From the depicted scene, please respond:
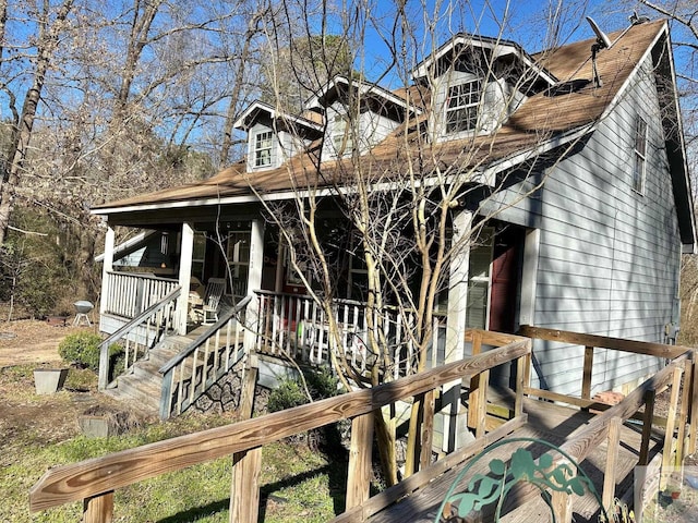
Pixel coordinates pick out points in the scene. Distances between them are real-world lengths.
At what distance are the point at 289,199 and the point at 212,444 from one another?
17.3 ft

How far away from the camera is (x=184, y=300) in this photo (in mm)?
9438

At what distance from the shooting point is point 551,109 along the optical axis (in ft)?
22.5

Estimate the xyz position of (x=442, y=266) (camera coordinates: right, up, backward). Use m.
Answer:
(0.97, -0.05, -4.87)

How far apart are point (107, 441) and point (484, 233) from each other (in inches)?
244

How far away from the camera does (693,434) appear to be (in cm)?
471

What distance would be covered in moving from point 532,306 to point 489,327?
0.81 m

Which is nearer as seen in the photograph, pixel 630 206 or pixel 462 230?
pixel 462 230

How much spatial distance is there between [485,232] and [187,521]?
567 cm

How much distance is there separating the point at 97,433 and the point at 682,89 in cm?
1481

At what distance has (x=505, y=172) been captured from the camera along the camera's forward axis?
561 cm

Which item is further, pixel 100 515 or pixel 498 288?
pixel 498 288

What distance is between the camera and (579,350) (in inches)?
334

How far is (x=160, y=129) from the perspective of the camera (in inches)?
806

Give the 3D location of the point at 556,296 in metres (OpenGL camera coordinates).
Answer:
(3.32, -0.57, -7.49)

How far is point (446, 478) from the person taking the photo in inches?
131

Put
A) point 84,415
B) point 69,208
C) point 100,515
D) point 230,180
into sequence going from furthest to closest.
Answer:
point 69,208 → point 230,180 → point 84,415 → point 100,515

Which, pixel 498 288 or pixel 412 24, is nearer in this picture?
pixel 412 24

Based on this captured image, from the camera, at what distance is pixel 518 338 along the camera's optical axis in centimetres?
495

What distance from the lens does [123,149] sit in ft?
59.7

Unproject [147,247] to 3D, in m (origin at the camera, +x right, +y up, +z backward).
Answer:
(-6.86, 0.46, -15.97)

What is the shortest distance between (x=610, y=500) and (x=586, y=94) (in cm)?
661

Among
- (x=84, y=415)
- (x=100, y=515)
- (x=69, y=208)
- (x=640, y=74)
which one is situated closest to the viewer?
(x=100, y=515)
